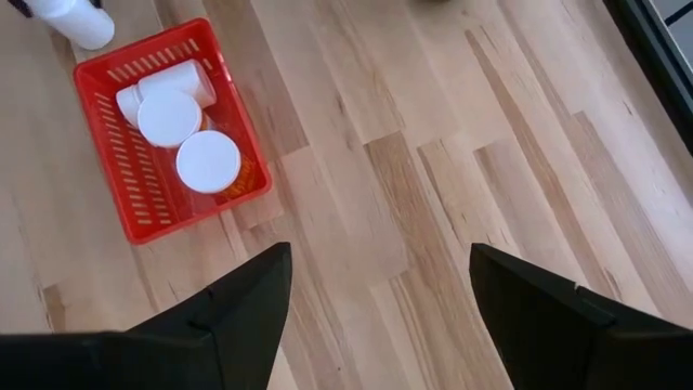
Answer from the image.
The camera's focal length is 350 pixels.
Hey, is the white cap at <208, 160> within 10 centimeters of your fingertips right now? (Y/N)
N.

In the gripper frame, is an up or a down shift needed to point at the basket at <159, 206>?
Move down.

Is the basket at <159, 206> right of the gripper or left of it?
Left, that's it.

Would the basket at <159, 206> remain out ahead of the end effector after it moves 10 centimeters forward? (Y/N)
Y.

